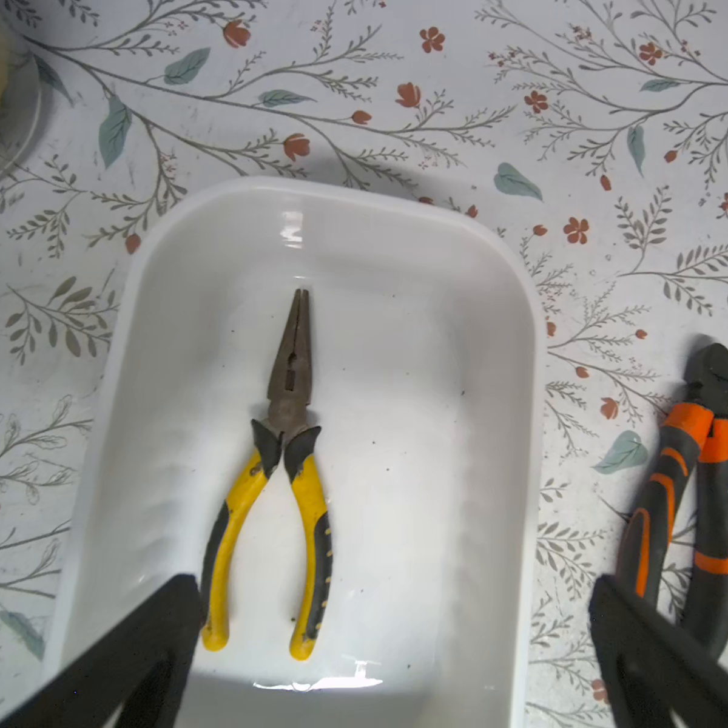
axial distance tip to the yellow-handled long-nosed pliers at (286, 438)	4 inches
forward reach from the gripper tips to the orange-and-black handle at (714, 585)	3 inches
the orange-and-black diagonal cutter at (702, 446) forward offset from fingertips along the approach axis	5 inches
